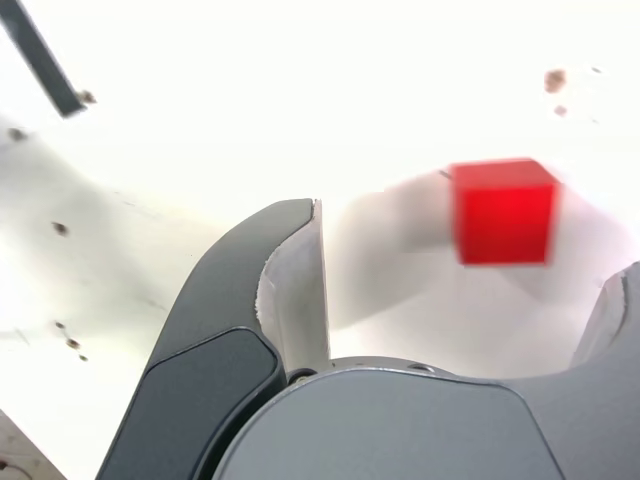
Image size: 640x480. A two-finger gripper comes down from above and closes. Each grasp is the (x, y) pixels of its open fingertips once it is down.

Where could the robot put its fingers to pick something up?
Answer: [[428, 206], [559, 200]]

